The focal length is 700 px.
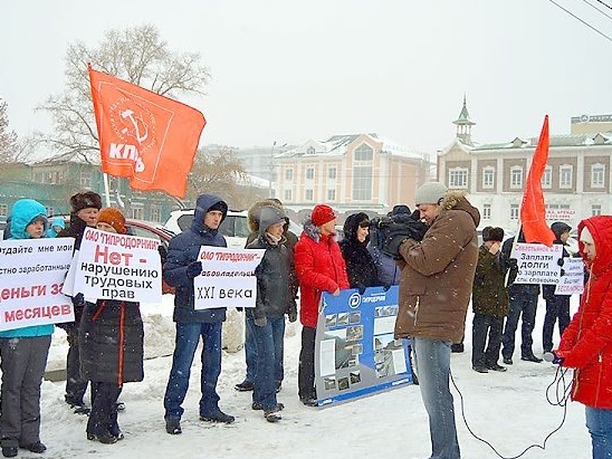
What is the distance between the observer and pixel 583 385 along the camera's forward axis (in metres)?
4.68

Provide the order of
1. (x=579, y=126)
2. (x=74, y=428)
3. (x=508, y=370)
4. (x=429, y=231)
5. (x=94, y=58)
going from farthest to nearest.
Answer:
(x=579, y=126) > (x=94, y=58) > (x=508, y=370) > (x=74, y=428) > (x=429, y=231)

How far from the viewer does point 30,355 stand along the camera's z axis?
5360mm

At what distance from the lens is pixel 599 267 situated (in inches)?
186

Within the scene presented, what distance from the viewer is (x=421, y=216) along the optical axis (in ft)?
17.6

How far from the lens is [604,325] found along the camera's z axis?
4.53 m

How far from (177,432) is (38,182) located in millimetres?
51077

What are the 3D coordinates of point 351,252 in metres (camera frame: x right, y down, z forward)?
(0.51, 0.26, 7.82)

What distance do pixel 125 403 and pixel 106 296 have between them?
180 cm

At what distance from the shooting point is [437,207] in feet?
16.8

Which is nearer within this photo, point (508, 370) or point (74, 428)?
point (74, 428)

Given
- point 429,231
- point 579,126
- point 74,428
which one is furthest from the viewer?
point 579,126

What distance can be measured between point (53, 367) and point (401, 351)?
3.90m

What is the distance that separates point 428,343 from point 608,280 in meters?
1.29

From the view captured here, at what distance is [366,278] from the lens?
7.77 metres

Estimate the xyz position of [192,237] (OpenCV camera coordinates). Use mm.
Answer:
(-1010, 70, 6211)

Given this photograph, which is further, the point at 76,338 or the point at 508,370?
the point at 508,370

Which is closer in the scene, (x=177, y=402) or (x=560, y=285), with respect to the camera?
(x=177, y=402)

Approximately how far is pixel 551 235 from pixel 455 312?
5.43 m

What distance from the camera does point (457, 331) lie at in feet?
16.2

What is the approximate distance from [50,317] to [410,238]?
2.82m

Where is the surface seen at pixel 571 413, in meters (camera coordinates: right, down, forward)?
(2.66, 1.85, 6.95)

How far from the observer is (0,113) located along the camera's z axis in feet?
146
